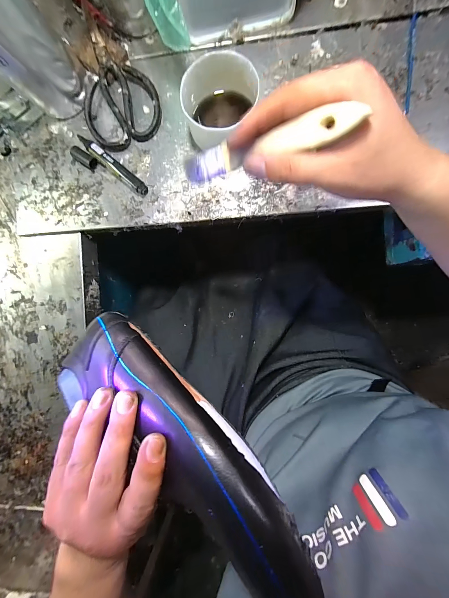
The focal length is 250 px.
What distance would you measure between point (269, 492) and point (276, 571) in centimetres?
3.4

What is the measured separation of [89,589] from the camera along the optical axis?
21.0 cm

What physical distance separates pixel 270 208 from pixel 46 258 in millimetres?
343

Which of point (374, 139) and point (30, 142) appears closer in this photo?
point (374, 139)

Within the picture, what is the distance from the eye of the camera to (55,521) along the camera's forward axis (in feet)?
0.573

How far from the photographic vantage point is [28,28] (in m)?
0.277

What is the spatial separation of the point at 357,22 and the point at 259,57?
0.136 m

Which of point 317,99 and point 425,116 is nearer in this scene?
point 317,99

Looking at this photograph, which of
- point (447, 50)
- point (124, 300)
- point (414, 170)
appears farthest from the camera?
point (124, 300)

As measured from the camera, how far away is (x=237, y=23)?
13.17 inches

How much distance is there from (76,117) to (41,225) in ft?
0.549

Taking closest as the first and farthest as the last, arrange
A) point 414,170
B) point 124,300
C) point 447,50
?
point 414,170 → point 447,50 → point 124,300

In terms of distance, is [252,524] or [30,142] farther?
[30,142]

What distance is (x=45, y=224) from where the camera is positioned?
0.369 meters

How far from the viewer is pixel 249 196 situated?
345 mm

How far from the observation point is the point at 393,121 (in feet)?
0.505

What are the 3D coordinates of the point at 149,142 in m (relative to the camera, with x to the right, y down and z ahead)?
(-0.108, -0.225, 0.355)

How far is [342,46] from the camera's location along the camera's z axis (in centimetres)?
33.1

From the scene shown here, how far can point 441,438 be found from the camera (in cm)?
21.8

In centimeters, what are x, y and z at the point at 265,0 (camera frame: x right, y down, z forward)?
(5.3, -38.2, 31.7)

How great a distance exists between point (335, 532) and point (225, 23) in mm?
592

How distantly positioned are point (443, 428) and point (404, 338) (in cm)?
98.3

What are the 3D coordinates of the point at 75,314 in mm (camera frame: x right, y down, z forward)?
(-225, 24, 374)
